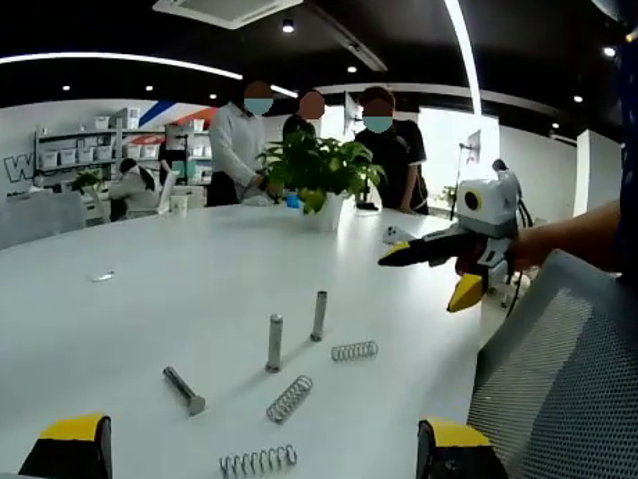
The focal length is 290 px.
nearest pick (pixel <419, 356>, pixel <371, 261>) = pixel <419, 356>
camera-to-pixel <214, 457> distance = 6in
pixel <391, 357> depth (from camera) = 12in
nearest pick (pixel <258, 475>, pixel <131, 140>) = pixel <258, 475>
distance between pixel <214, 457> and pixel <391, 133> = 74in
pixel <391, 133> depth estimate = 69in
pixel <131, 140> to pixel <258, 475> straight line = 240in
